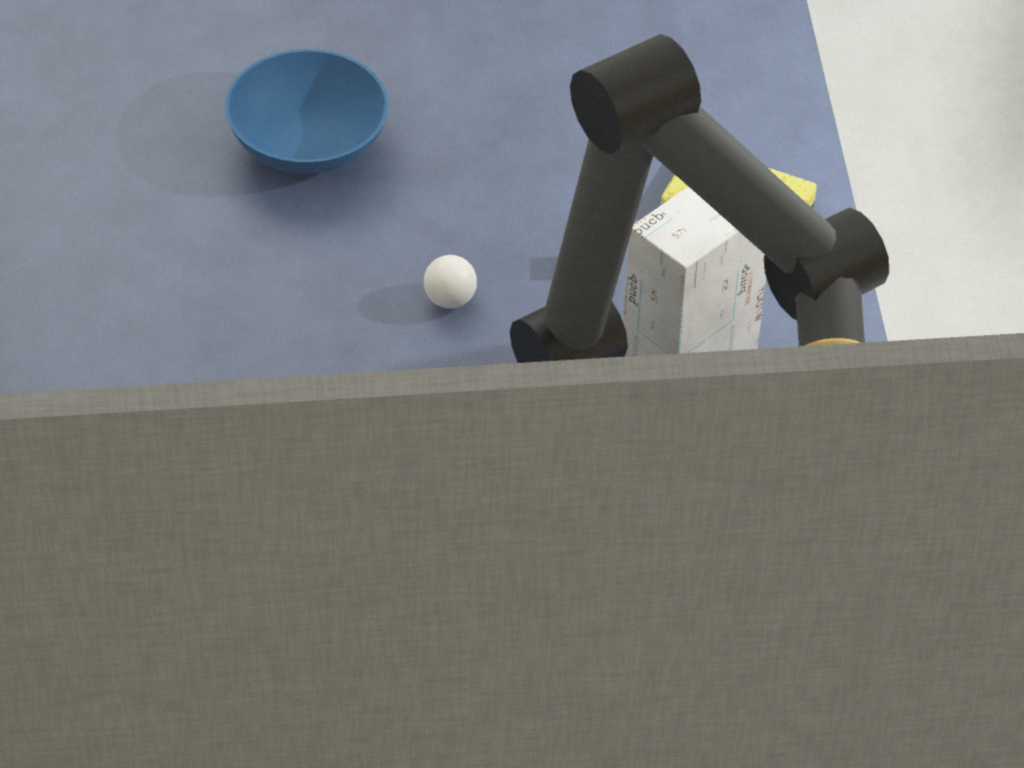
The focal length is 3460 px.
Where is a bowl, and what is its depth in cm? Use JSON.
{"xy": [306, 110], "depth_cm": 293.5}
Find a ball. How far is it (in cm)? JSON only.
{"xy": [450, 281], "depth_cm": 276.1}
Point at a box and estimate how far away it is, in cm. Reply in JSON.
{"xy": [691, 282], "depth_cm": 262.0}
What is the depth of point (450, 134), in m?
2.926
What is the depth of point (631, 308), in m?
2.688
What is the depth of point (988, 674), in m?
2.325
